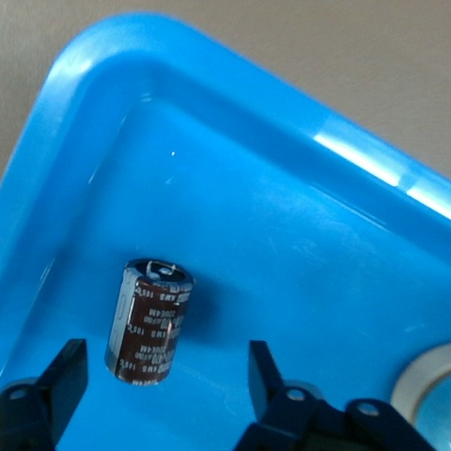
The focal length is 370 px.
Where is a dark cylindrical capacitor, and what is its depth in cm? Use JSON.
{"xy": [150, 321], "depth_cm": 14.3}
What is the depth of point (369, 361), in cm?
17.6
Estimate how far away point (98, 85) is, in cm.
12.8
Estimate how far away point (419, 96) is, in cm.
15.2
